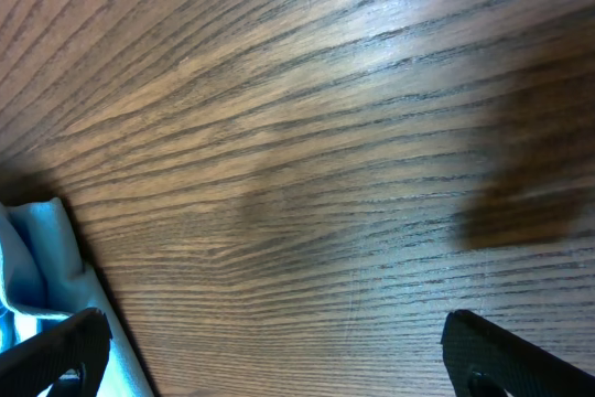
remaining fingertip advance to the cloth seen at 10,279, in inches?
Answer: 2.7 inches
Should the TCP slide left or right to align with the cloth seen at 10,279?
Answer: left
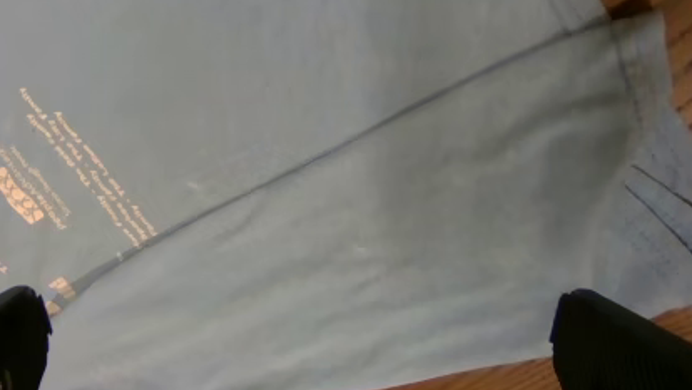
remaining fingertip advance to the cloth seen at 216,81, in inches?
Answer: 6.8 inches
Should the TCP slide left or right to align with the cloth seen at 216,81?
Answer: left
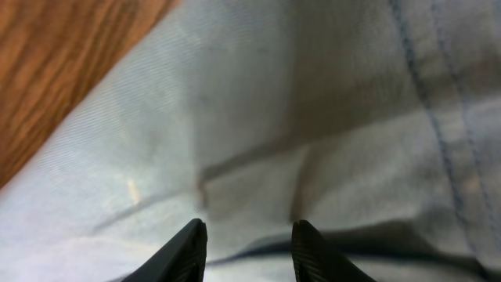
remaining fingertip advance to the cloth seen at 287,110, in inches?
Answer: 0.3 inches
Should the TCP slide left or right to align with the cloth seen at 287,110?
Answer: right
